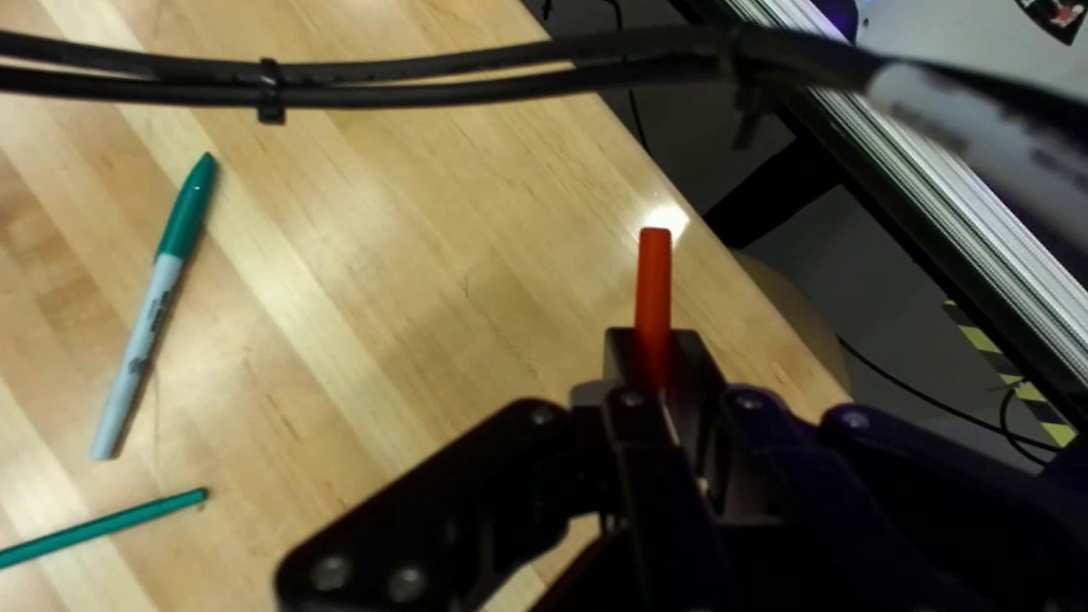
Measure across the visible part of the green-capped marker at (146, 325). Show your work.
Physical span ≈ 14.8 cm
Edges: (96, 460), (211, 155)
Span in pixels = √((211 − 96)² + (460 − 155)²) = 326 px
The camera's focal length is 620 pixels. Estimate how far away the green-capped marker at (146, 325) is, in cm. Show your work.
Distance = focal length × physical span / span in pixels = 620 × 14.8 / 326 = 28.1 cm
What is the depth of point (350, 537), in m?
0.087
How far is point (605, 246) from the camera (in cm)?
32.5
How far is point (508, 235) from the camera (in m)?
0.320
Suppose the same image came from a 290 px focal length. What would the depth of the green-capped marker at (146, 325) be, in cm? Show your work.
Distance = focal length × physical span / span in pixels = 290 × 14.8 / 326 = 13.2 cm
